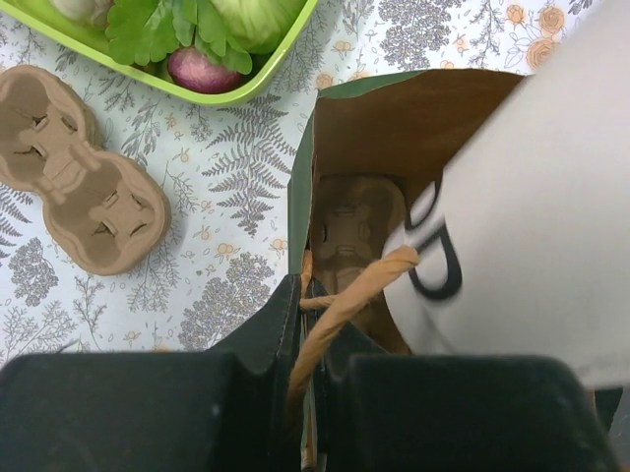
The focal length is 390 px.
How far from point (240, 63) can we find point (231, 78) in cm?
3.6

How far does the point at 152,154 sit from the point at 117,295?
0.160 m

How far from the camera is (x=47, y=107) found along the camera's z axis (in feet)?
1.295

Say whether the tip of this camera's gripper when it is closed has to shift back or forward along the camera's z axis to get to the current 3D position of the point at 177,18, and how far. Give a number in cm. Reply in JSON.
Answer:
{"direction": "forward", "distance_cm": 16.6}

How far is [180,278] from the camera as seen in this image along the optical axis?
42.2cm

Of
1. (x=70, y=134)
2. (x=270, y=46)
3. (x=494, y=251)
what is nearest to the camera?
(x=494, y=251)

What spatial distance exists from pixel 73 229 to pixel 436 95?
13.65 inches

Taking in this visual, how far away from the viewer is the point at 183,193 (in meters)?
0.423

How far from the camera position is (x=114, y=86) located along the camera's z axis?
16.76 inches

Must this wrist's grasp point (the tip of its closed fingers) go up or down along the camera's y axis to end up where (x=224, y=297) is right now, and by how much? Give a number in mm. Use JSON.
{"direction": "down", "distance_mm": 45}

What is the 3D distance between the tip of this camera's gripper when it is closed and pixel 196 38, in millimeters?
271

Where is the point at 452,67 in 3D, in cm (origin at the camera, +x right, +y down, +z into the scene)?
(15.8, -18.8, 41.8)

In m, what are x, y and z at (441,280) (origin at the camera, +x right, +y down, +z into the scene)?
(0.033, 0.010, 0.094)

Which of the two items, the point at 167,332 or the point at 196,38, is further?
the point at 167,332

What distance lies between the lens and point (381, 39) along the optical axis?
42.0 centimetres

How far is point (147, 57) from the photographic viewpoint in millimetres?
324

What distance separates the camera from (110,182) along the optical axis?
0.389 m

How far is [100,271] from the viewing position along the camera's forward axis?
365mm

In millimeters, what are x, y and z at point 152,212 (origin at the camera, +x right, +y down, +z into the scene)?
(-161, -28, 399)

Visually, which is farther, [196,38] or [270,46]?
[270,46]

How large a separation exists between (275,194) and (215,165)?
0.073 meters

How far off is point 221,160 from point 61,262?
0.212m

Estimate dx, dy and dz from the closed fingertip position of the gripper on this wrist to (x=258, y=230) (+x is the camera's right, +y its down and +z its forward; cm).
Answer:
(-5.2, -2.8, 27.1)

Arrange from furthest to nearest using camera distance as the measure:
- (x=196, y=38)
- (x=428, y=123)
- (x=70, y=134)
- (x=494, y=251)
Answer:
(x=70, y=134) > (x=196, y=38) > (x=428, y=123) > (x=494, y=251)

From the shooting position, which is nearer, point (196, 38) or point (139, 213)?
point (196, 38)

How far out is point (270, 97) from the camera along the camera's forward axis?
0.422 metres

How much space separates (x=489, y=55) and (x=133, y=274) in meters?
0.459
